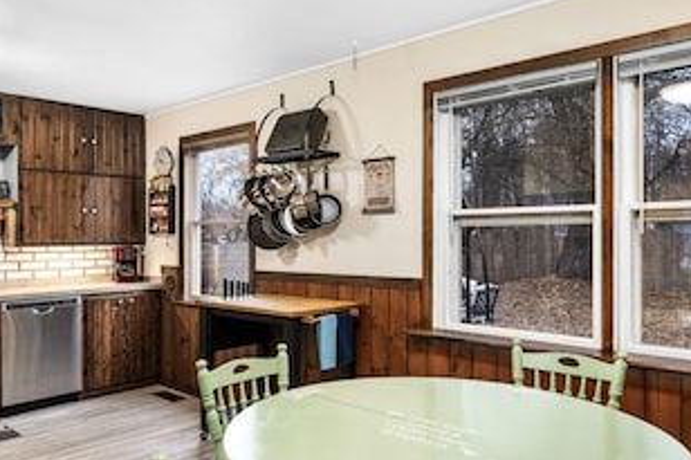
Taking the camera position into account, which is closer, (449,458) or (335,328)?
(449,458)

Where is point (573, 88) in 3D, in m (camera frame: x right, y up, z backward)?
(1.12, 0.70, -3.11)

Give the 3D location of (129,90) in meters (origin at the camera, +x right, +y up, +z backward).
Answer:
(-1.71, 1.09, -4.63)

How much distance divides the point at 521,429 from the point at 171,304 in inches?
149

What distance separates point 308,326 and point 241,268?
134 centimetres

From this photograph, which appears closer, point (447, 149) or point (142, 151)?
point (447, 149)

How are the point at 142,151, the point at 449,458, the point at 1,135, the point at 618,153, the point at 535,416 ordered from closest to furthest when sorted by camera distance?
the point at 449,458 → the point at 535,416 → the point at 618,153 → the point at 1,135 → the point at 142,151

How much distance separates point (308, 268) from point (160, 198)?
1.87m

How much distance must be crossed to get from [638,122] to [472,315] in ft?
4.27

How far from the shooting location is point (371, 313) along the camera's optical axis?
375cm

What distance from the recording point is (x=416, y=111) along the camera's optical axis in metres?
3.58

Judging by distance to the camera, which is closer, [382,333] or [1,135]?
[382,333]

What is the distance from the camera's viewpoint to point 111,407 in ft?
14.6

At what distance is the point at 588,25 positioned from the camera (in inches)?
117

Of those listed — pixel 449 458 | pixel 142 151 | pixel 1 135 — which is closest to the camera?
pixel 449 458

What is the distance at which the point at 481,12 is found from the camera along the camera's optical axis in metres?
3.23

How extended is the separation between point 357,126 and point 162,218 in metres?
2.25

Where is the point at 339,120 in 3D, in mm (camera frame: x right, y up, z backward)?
(-54, 717, -3969)

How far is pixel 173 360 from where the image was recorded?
4988mm

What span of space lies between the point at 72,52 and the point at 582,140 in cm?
299

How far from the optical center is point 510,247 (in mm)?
3341

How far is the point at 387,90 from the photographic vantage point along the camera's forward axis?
3.73 meters

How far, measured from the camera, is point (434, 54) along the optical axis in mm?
3520
